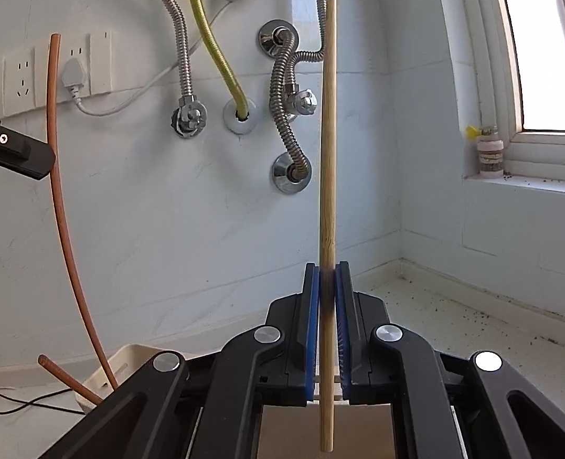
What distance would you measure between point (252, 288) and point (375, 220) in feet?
0.82

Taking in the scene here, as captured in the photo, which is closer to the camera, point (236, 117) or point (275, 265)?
point (236, 117)

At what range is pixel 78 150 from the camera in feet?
1.16

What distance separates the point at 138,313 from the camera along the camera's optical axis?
430 mm

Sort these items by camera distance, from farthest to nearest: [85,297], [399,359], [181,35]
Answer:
[85,297], [181,35], [399,359]

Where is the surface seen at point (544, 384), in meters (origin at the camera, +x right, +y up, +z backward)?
(0.300, -0.201, -0.257)

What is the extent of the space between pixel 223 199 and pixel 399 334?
39.8cm

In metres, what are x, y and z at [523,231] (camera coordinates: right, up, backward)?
(0.329, -0.012, -0.355)

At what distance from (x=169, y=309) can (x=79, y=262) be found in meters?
0.15

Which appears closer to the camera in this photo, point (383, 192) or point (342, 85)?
point (342, 85)

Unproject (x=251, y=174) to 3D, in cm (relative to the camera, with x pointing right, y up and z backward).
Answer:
(-4.6, 7.8, -45.9)

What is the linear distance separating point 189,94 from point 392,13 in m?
0.38

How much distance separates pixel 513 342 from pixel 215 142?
1.664 ft

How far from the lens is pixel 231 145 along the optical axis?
437 mm

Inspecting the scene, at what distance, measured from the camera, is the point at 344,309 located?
0.10 meters

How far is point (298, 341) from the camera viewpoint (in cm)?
8.2

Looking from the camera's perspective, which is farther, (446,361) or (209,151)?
(209,151)

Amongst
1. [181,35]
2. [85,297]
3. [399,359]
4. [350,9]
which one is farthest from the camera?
[350,9]

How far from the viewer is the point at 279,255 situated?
0.51 m

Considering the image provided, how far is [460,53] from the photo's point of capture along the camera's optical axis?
1.263ft

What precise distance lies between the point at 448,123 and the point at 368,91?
0.496 feet

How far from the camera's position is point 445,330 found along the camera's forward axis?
0.42 meters

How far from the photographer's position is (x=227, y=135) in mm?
432
